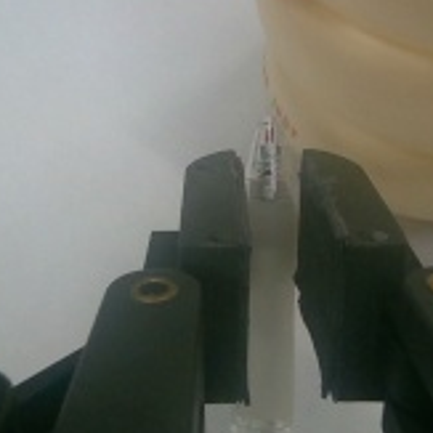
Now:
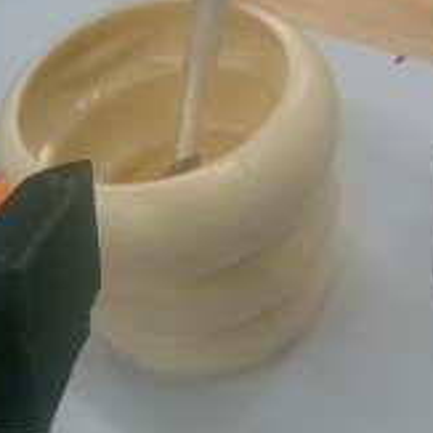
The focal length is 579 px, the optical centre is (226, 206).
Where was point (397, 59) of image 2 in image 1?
out of view
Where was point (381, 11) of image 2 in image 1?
out of view
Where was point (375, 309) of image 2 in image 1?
out of view
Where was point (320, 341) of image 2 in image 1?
out of view
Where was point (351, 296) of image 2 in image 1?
out of view
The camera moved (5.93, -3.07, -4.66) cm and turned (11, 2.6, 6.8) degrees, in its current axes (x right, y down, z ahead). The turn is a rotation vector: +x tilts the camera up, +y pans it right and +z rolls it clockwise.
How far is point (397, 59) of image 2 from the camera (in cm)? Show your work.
Match in image 1: out of view, so can't triangulate
Depth ≈ 30.1 cm
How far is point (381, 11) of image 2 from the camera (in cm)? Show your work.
Match in image 1: out of view, so can't triangulate
Depth ≈ 36.2 cm
